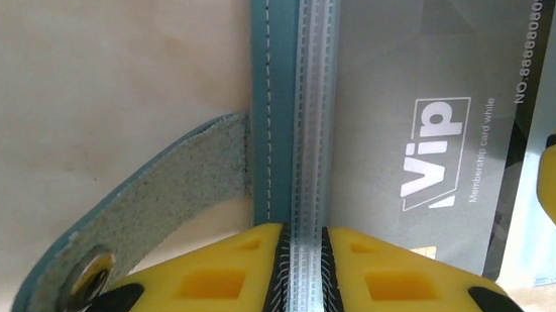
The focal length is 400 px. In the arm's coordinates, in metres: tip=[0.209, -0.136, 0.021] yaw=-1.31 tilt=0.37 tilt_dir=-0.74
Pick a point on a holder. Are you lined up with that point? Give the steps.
Holder: at (274, 57)
Going straight down, the gripper lands at: (302, 237)
Offset right in the picture ≈ -0.006 m
Offset up in the picture ≈ 0.045 m
Picture right, in the arm's axes = (cos(yaw), sin(yaw)) = (cos(-1.31), sin(-1.31)) = (0.258, -0.966)
Picture up, in the arm's axes = (-sin(yaw), cos(yaw)) = (0.966, 0.258)
Move = offset right * picture right + offset up * picture up = -0.006 * (0.258, -0.966) + 0.045 * (0.966, 0.258) = (0.042, 0.017) m
Target = tip + move = (0.209, -0.136) + (0.042, 0.017) = (0.251, -0.119) m
Distance to move = sqrt(0.042^2 + 0.017^2) = 0.045 m
Lined up (within 0.02 m)? 0.045 >= 0.02, so no
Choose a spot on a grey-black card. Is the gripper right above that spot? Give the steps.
Grey-black card: at (441, 159)
Going straight down, the gripper lands at: (302, 237)
Offset right in the picture ≈ 0.035 m
Offset up in the picture ≈ 0.019 m
Picture right, in the arm's axes = (cos(yaw), sin(yaw)) = (cos(-1.31), sin(-1.31)) = (0.258, -0.966)
Picture up, in the arm's axes = (-sin(yaw), cos(yaw)) = (0.966, 0.258)
Move = offset right * picture right + offset up * picture up = 0.035 * (0.258, -0.966) + 0.019 * (0.966, 0.258) = (0.027, -0.029) m
Target = tip + move = (0.209, -0.136) + (0.027, -0.029) = (0.236, -0.165) m
Distance to move = sqrt(0.027^2 + (-0.029)^2) = 0.040 m
Lined up (within 0.02 m)? 0.040 >= 0.02, so no
